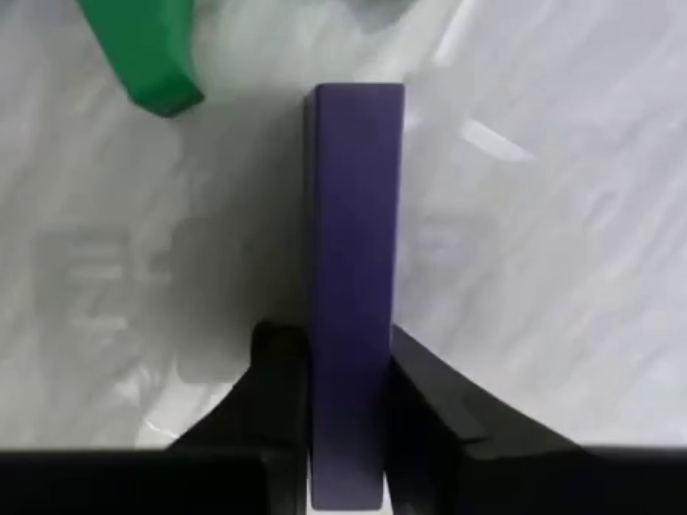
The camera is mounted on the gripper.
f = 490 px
Vertical gripper aim correction toward the purple block @ (356,270) (wrist cam): up
